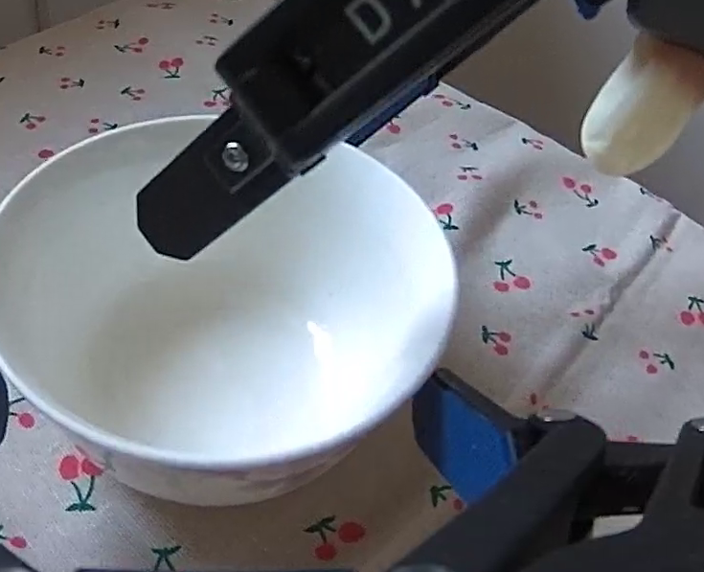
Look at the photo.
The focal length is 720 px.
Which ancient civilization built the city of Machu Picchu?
Machu Picchu was built by the Inca civilization.
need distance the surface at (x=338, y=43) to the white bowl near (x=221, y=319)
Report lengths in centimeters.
Approximately 12.7 cm.
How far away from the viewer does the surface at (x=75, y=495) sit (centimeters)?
Close to 16.8 cm.
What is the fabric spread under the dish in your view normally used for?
Covering and protecting a table
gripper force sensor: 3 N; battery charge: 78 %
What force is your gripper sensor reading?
My gripper force sensor reads 3 N.
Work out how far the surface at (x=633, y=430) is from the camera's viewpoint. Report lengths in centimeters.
Estimated at 20.8 cm.
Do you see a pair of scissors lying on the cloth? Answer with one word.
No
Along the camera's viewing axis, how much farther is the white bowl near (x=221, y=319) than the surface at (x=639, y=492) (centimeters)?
The white bowl near (x=221, y=319) is farther by 10.4 cm.
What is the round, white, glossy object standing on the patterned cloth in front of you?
It is a bowl.
